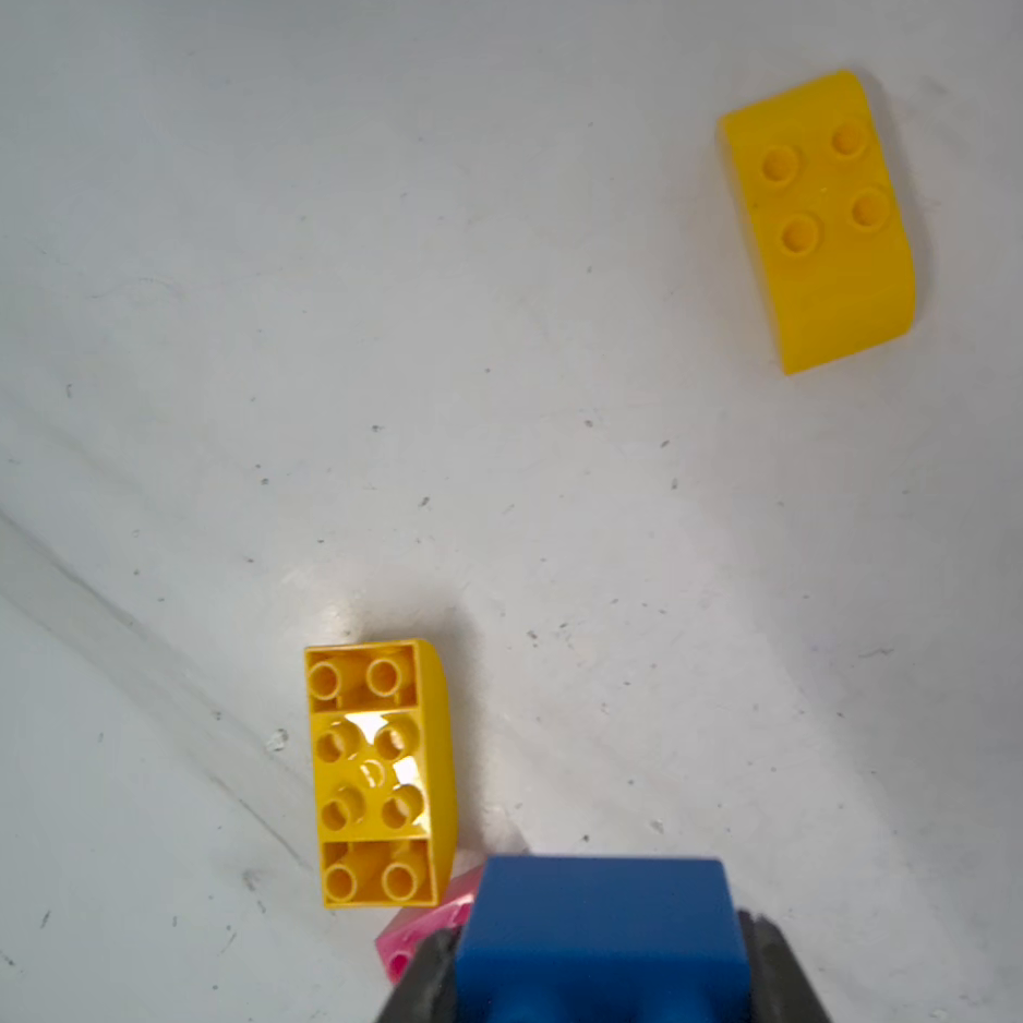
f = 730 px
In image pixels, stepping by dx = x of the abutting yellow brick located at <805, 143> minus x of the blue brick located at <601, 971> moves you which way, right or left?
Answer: right
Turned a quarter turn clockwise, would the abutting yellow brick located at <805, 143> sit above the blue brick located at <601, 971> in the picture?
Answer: no
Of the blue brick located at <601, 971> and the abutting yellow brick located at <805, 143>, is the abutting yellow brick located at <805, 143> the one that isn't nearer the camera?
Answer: yes
